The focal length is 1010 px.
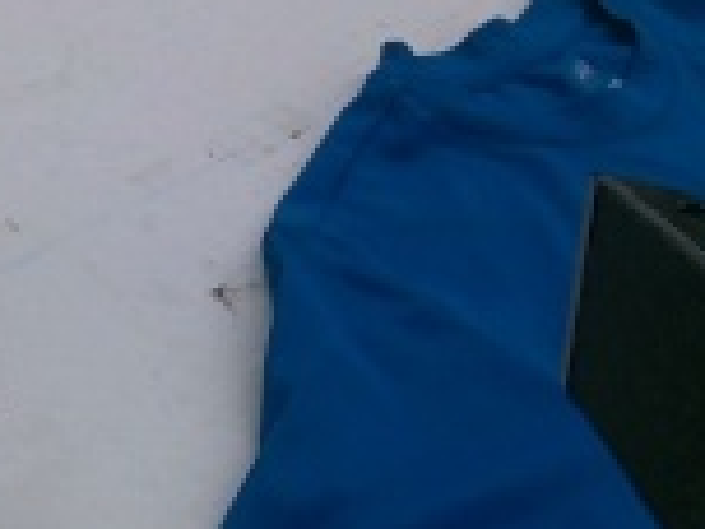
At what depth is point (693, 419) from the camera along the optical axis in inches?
3.80

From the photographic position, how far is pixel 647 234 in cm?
10.3

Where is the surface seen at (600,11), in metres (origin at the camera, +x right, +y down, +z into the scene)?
(0.093, -0.098, 0.404)

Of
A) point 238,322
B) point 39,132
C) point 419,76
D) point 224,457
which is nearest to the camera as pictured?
point 224,457

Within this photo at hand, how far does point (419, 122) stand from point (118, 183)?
0.095 metres

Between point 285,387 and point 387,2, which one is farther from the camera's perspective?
point 387,2

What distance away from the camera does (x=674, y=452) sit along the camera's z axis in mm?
99

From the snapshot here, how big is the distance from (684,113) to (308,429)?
205 millimetres

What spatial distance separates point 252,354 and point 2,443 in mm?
63

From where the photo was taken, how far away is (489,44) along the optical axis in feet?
1.198

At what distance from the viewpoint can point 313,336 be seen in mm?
240

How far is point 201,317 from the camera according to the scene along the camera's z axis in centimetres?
24.7

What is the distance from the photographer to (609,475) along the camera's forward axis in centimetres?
23.4

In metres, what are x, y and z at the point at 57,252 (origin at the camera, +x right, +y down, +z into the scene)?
(-0.076, -0.003, 0.252)

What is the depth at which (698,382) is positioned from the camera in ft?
0.313

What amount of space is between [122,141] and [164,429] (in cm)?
10.5

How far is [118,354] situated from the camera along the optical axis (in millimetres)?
232

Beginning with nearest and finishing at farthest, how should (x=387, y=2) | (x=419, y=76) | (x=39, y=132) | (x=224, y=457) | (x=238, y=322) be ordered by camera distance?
(x=224, y=457) → (x=238, y=322) → (x=39, y=132) → (x=419, y=76) → (x=387, y=2)

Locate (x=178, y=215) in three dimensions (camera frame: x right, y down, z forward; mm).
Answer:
(-48, -13, 273)

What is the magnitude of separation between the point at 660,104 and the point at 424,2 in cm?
9.5

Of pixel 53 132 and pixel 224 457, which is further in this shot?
pixel 53 132

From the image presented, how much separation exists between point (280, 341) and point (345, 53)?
0.487ft

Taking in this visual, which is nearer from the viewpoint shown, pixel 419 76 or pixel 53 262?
pixel 53 262
